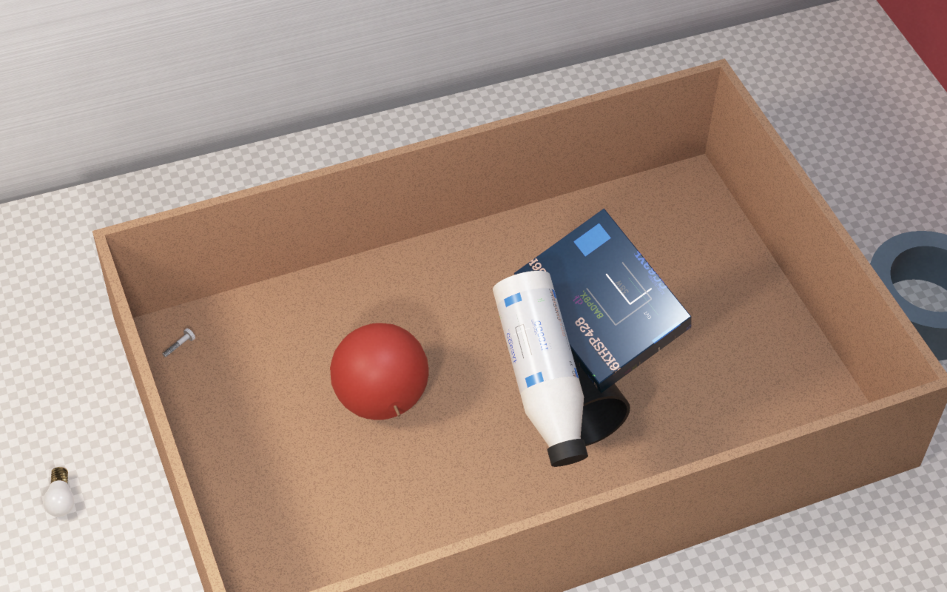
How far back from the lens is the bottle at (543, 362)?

1.30 m

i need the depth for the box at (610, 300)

1.35 m

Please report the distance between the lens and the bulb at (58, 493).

1.35 m

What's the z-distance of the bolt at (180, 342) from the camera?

1.46 m

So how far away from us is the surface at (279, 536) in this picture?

1.35 m

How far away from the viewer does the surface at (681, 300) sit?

1.51 m

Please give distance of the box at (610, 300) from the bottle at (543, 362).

0.09 m

